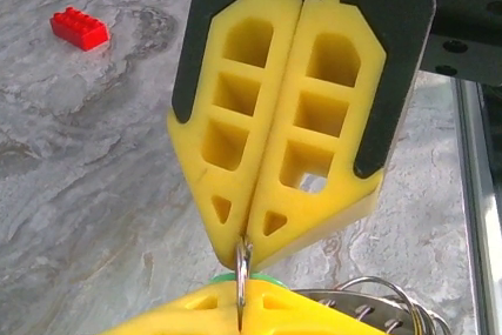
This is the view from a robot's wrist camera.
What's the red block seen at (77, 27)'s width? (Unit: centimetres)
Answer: The breadth of the red block seen at (77, 27) is about 3.6 centimetres.
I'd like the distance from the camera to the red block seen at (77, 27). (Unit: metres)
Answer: From the lens, the red block seen at (77, 27) is about 0.494 metres away.
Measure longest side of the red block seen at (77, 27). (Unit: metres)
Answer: Judging from the image, the red block seen at (77, 27) is about 0.069 metres long.
